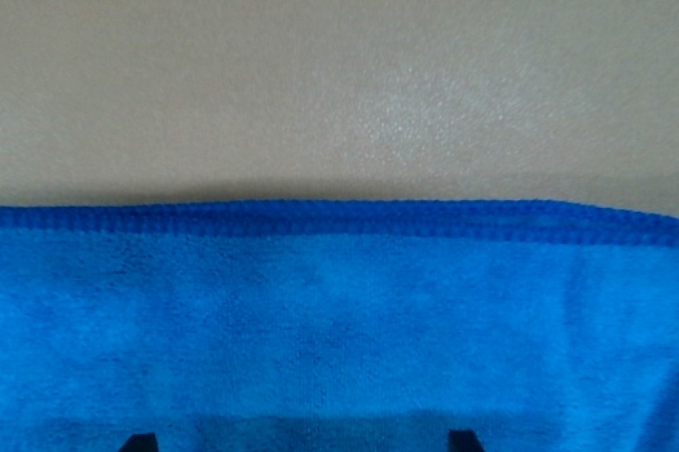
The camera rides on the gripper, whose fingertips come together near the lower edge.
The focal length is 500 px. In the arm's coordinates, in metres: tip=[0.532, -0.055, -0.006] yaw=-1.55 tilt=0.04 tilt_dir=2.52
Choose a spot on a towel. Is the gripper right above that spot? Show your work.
Towel: at (300, 348)
Going straight down, the gripper lands at: (303, 442)
Gap right in the picture ≈ 0.000 m
Gap up in the picture ≈ 0.033 m
Picture right, in the arm's axes = (cos(yaw), sin(yaw)) = (cos(-1.55), sin(-1.55)) = (0.021, -1.000)
Picture up, in the arm's axes = (-sin(yaw), cos(yaw)) = (1.000, 0.021)
Move = gap right × picture right + gap up × picture up = 0.000 × (0.021, -1.000) + 0.033 × (1.000, 0.021) = (0.033, 0.001) m
Goal = tip + move = (0.532, -0.055) + (0.033, 0.001) = (0.565, -0.054) m
Distance to move = √(0.033² + 0.001²) = 0.033 m
Lined up (within 0.02 m)? 0.033 ≥ 0.02, so no
